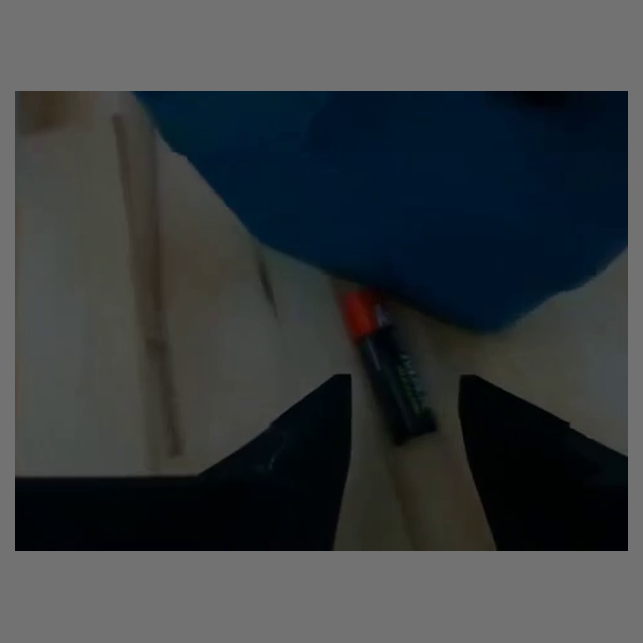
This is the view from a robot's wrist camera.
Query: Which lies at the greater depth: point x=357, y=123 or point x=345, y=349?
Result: point x=345, y=349
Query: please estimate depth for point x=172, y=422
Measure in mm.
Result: 129 mm
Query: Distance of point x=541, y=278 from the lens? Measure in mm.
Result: 91 mm
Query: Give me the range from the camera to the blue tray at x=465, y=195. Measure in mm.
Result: 81 mm
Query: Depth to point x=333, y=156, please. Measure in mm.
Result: 87 mm
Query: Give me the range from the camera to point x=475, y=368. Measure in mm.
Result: 119 mm
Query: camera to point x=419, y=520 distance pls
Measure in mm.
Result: 107 mm
